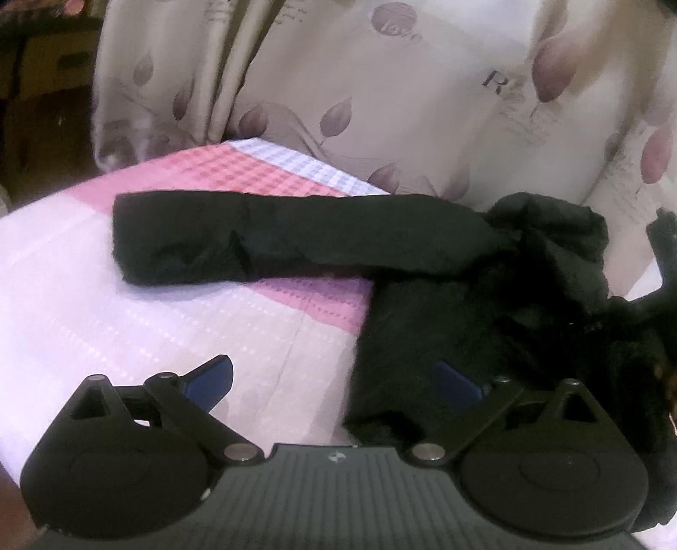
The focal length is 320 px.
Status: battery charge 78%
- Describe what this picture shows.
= A dark garment with one sleeve stretched out lies on a bed with a pink and white cover, in front of a leaf-patterned curtain, with a black gripper in the foreground.
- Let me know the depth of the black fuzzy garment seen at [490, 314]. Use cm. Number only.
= 31.2
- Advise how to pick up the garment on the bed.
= Pinch a fold of the soft fabric and lift slowly so it doesn't drag the bed cover along.
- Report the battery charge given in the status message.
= The battery charge is 78%.
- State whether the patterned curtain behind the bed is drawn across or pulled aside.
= Drawn across
